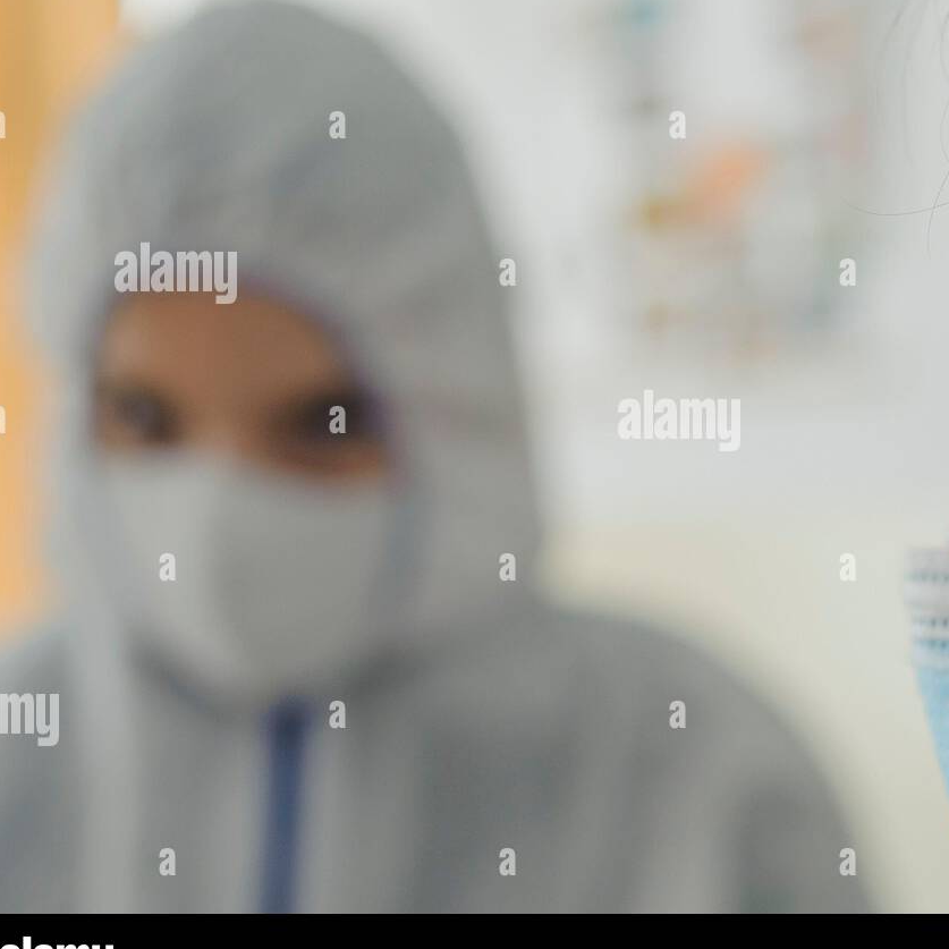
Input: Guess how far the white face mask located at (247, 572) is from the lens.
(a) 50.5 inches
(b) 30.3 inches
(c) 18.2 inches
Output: b
